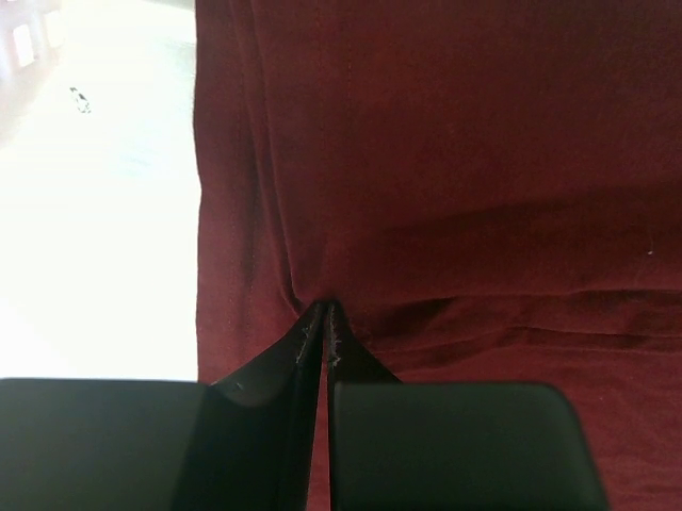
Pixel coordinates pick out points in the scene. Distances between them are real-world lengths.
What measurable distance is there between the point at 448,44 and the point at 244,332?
0.121 meters

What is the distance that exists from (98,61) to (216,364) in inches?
4.67

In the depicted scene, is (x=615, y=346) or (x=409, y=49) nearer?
(x=409, y=49)

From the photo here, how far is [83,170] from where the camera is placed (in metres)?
0.130

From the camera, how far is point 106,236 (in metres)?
0.145

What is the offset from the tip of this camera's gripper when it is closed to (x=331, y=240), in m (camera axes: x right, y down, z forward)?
(0.003, -0.023, -0.021)

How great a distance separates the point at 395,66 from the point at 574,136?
0.163ft

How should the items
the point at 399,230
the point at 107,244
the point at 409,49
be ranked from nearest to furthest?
the point at 409,49 < the point at 399,230 < the point at 107,244

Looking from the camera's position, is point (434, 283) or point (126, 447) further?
point (434, 283)

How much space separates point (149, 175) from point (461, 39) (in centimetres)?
9.7

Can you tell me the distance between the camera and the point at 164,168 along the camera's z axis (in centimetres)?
12.7

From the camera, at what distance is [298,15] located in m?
0.097

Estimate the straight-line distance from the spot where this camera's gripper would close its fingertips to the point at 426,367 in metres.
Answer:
0.048

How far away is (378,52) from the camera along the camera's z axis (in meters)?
0.100

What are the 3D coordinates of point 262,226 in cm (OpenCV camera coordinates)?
(-2.5, -1.1, 13.4)

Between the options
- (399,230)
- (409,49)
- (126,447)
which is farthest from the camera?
(399,230)

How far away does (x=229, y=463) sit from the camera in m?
0.040

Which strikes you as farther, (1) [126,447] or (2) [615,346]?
(2) [615,346]

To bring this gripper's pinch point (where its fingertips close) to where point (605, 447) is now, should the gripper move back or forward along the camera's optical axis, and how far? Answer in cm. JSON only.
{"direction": "forward", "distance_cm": 2.8}

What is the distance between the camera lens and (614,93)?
3.96 inches

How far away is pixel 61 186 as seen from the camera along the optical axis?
134 mm

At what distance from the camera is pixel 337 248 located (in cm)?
12.9

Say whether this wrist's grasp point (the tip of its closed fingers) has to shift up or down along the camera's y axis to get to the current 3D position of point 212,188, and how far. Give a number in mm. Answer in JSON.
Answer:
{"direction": "up", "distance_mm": 38}

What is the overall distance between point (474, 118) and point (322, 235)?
0.176 feet

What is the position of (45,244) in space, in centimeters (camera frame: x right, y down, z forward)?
(-10.7, -0.5, 15.0)

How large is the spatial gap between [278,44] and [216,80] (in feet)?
0.068

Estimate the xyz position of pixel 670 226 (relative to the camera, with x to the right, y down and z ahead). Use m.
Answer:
(0.090, -0.009, 0.112)
